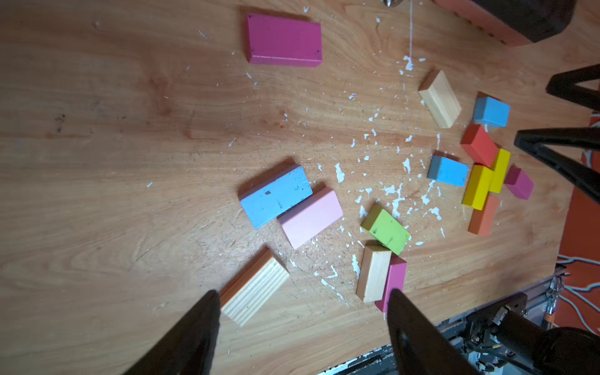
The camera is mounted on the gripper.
- Find: distance between gripper tips and the pink block at pixel (317, 211). In centimeters, please. Digits only.
= 10.8
- Which sits nearest the claw tips: the light blue block at pixel (273, 197) or the plain wooden block at pixel (436, 91)?
= light blue block
- As the gripper's camera sees it, which way, up or down, to aim at the magenta block at pixel (284, 41)?
= up
- How far ahead along the tool axis is the magenta block at pixel (284, 41) from the TCP in centimeters? Digits only.
= 12.9
- Should you shift left or right to be lined up with the magenta block at pixel (284, 41)?
= left
